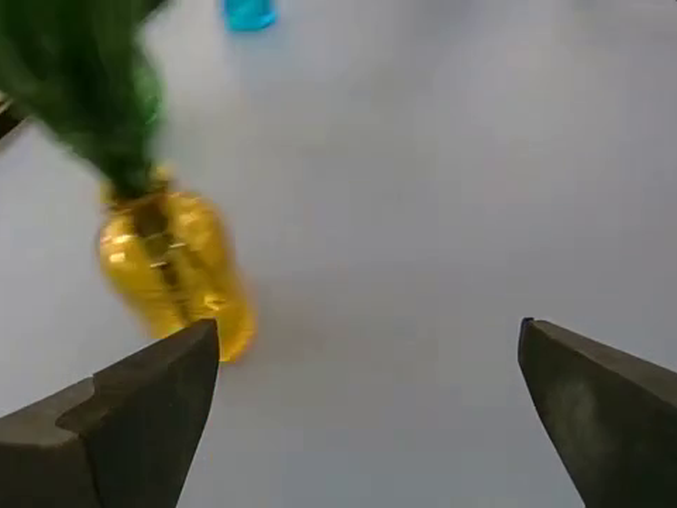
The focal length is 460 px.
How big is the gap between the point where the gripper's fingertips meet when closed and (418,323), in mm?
187

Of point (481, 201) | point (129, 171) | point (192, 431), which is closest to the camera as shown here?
point (192, 431)

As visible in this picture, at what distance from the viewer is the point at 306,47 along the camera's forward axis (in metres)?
0.500

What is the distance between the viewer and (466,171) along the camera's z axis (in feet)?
1.219

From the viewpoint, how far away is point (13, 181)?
385 millimetres

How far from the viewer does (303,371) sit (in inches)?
10.76

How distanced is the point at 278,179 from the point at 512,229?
18.5cm

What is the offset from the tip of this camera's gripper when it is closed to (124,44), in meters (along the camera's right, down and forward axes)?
(-0.072, -0.083, 0.026)

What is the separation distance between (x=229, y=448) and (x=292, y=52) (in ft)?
1.332

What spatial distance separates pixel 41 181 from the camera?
384mm

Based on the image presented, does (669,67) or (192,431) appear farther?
(669,67)

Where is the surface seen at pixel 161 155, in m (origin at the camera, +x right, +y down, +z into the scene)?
(-0.156, -0.086, 0.398)

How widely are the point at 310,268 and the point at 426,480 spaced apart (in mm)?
150

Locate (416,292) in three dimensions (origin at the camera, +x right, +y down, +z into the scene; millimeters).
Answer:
(52, 26, 304)

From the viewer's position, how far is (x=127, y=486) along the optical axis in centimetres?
6.7

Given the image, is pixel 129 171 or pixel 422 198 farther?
pixel 422 198

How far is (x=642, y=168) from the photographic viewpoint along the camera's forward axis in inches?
14.47

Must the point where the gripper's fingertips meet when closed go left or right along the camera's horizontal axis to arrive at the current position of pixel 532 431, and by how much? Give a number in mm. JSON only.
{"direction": "right", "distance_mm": 98}

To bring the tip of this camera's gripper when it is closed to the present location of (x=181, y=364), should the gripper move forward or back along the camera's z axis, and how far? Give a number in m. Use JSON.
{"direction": "back", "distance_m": 0.025}

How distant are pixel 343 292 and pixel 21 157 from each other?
12.82 inches

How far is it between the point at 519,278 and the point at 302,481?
0.188 m

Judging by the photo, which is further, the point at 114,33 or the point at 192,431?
the point at 114,33

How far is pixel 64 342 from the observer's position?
0.952 feet

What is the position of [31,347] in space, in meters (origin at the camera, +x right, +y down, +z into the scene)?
(-0.198, 0.061, 0.288)

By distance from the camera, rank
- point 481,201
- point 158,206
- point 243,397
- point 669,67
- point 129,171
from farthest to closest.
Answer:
point 669,67
point 481,201
point 243,397
point 158,206
point 129,171

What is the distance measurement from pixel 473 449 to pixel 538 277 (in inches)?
4.96

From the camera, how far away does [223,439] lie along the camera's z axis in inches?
9.87
